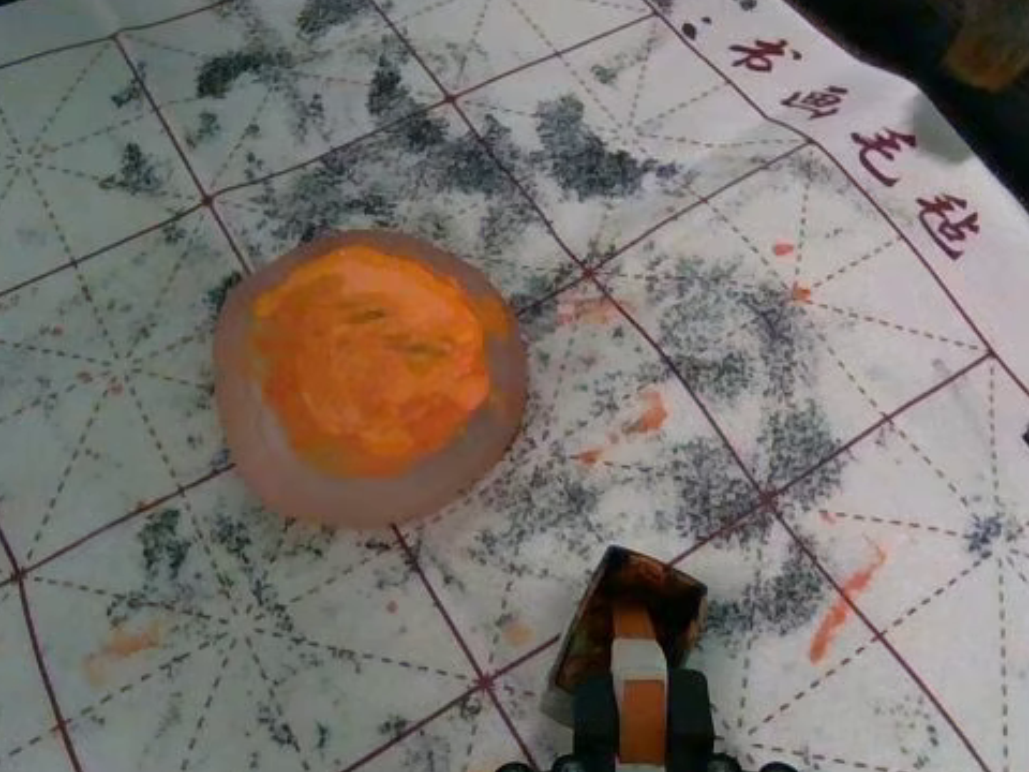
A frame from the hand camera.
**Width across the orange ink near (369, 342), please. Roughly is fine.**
about 7 centimeters

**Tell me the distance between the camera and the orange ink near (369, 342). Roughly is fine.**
about 26 centimeters

